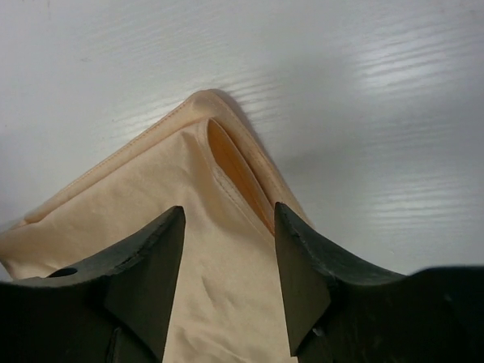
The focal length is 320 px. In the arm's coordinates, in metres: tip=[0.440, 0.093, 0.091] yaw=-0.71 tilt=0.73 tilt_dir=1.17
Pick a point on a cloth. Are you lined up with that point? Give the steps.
Cloth: pixel (198, 160)
Spot straight below the gripper: (256, 184)
Offset right in the picture ~ -0.039 m
Offset up in the picture ~ 0.014 m
Picture right, in the arm's axes = (cos(yaw), sin(yaw)) = (cos(-0.71), sin(-0.71)) = (0.758, -0.652)
Picture up, in the arm's axes = (-sin(yaw), cos(yaw)) = (0.652, 0.758)
Move = offset right * picture right + offset up * picture up = -0.039 * (0.758, -0.652) + 0.014 * (0.652, 0.758) = (-0.020, 0.036) m
New position = tip + move = (0.440, 0.093) + (-0.020, 0.036) = (0.420, 0.129) m
Distance to move = sqrt((-0.020)**2 + 0.036**2) = 0.041 m
Lined up (within 0.02 m)? 0.041 >= 0.02, so no
